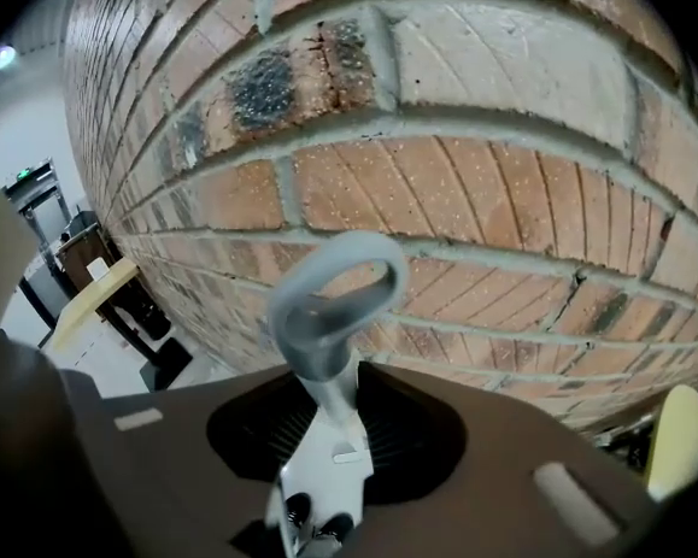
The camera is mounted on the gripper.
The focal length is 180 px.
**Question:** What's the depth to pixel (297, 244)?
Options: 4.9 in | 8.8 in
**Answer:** 4.9 in

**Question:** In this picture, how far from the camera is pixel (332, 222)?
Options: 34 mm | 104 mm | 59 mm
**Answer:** 104 mm

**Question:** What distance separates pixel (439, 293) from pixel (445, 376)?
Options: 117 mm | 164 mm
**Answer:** 117 mm

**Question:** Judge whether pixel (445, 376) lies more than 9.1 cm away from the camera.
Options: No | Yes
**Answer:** Yes

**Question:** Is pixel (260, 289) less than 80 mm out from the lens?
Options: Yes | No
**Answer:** No

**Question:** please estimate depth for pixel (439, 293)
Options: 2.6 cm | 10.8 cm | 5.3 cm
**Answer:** 10.8 cm

